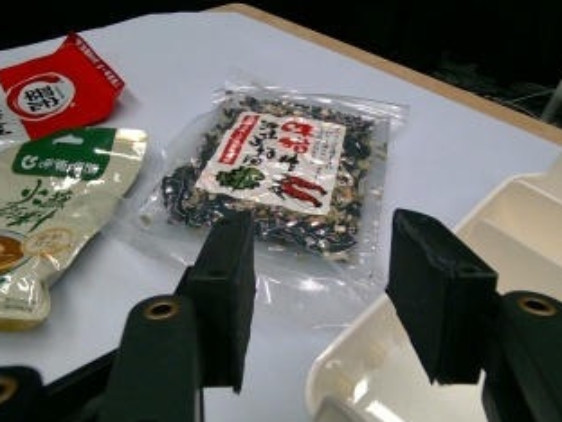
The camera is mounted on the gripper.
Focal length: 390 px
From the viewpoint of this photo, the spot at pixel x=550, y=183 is 0.242 m away.
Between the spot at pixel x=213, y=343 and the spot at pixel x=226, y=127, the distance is 0.298 m.
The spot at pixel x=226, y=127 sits 0.352 m from the camera.
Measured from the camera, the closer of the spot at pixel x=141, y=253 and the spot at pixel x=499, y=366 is the spot at pixel x=499, y=366.
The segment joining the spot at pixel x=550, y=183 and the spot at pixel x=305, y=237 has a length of 0.159 m.
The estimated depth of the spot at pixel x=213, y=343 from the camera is 0.074 m.
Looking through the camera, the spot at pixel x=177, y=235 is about 0.270 m away.
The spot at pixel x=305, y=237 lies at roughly 0.262 m from the camera.
